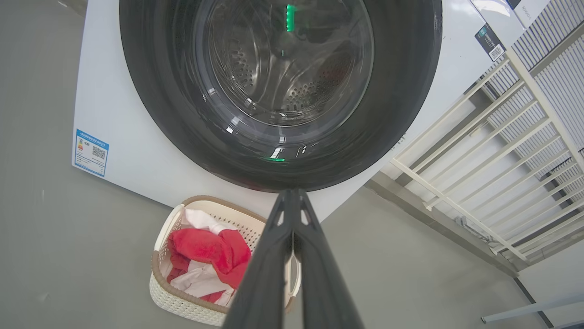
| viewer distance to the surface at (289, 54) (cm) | 40.3 |
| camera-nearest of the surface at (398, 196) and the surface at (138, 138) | surface at (138, 138) |
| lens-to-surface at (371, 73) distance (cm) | 36.6 |
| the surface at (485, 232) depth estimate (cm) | 186.1 |
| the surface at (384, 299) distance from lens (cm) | 80.0 |
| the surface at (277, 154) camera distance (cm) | 45.9 |
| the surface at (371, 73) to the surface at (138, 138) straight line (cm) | 46.1 |
